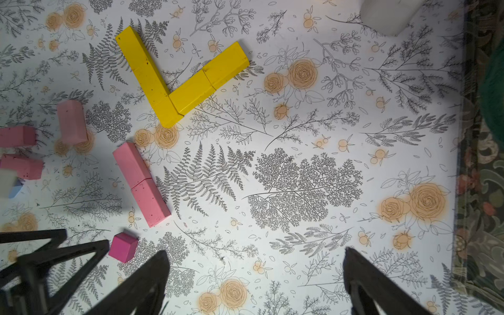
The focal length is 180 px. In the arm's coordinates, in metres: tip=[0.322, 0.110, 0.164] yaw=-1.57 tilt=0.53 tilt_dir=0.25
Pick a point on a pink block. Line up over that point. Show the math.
Pink block: at (71, 109)
Spot straight below the gripper: (271, 202)
Offset right in the picture ≈ -0.314 m
Offset up in the picture ≈ 0.129 m
Picture right, in the arm's axes = (cos(yaw), sin(yaw)) = (cos(-1.57), sin(-1.57)) = (0.001, -1.000)
Picture up, in the arm's axes = (-sin(yaw), cos(yaw)) = (1.000, 0.001)
Move = offset right * picture right + offset up * picture up = -0.314 * (0.001, -1.000) + 0.129 * (1.000, 0.001) = (0.129, 0.314) m
Goal = tip + move = (0.322, 0.110) + (0.129, 0.314) = (0.451, 0.424) m
Distance to move = sqrt(0.129^2 + 0.314^2) = 0.339 m
Already lined up (within 0.02 m)? 0.339 >= 0.02, so no
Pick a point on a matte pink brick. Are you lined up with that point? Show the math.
Matte pink brick: at (135, 172)
Spot straight below the gripper: (271, 202)
Offset right in the picture ≈ -0.201 m
Offset up in the picture ≈ 0.038 m
Picture right, in the arm's axes = (cos(yaw), sin(yaw)) = (cos(-1.57), sin(-1.57)) = (0.001, -1.000)
Picture up, in the arm's axes = (-sin(yaw), cos(yaw)) = (1.000, 0.001)
Move = offset right * picture right + offset up * picture up = -0.201 * (0.001, -1.000) + 0.038 * (1.000, 0.001) = (0.038, 0.201) m
Goal = tip + move = (0.322, 0.110) + (0.038, 0.201) = (0.360, 0.311) m
Distance to move = sqrt(0.038^2 + 0.201^2) = 0.205 m
Lined up (within 0.02 m)? 0.205 >= 0.02, so no
